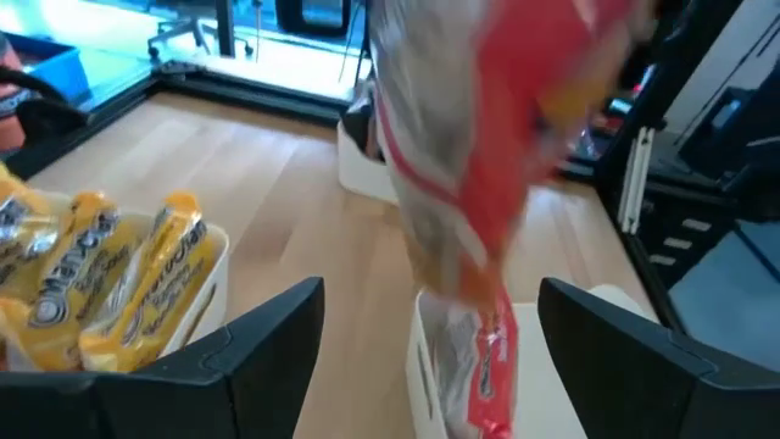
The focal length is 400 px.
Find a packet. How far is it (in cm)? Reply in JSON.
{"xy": [123, 342], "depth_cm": 21.4}
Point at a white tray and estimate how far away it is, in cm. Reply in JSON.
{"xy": [545, 416], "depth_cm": 33.3}
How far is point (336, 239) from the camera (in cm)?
45.0
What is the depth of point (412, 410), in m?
0.317
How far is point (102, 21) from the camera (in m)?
2.941
